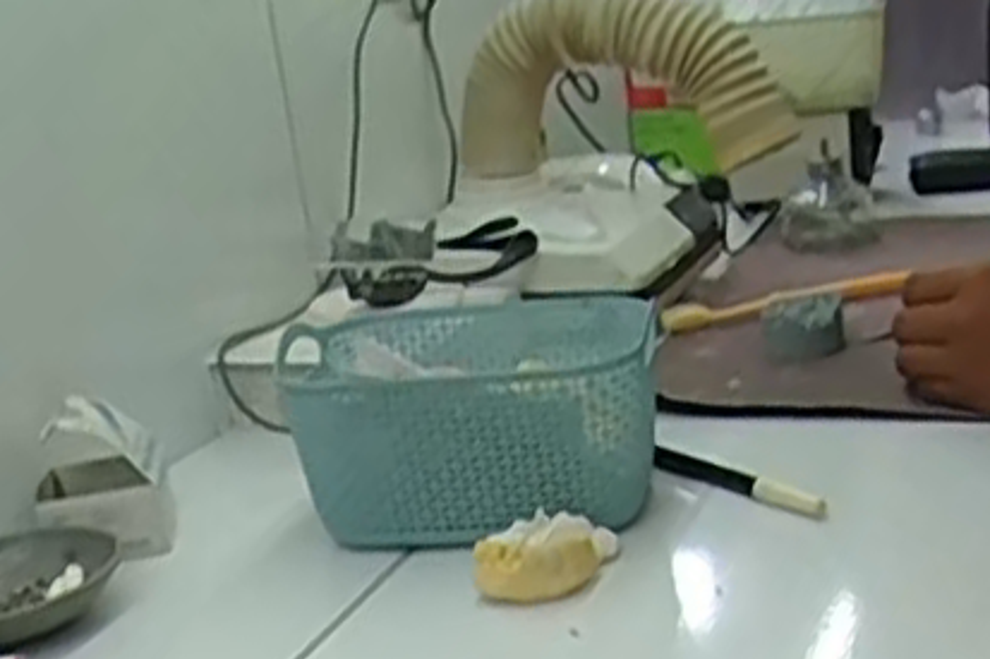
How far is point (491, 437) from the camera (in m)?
0.60
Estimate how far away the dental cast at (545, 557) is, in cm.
56.5
